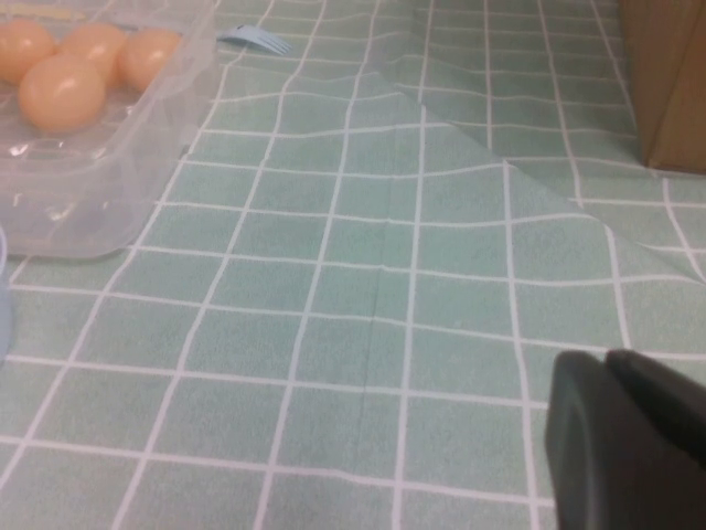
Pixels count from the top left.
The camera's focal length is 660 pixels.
1. Want the egg at x=62, y=91 closer to the image centre? Push it from which side, right or left?
left
2. When adding a border on one side to centre the brown box at x=665, y=30, which side is left without a border, left or right?
left
